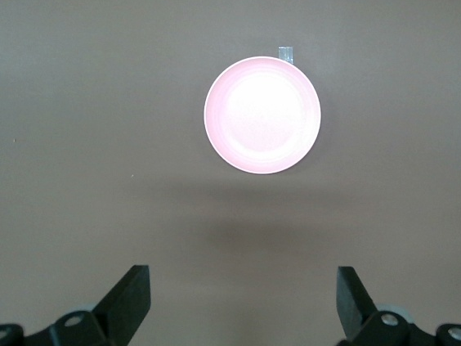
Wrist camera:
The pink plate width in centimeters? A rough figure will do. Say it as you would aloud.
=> Twenty centimetres.
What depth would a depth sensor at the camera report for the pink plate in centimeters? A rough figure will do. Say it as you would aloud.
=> Fifty-six centimetres.
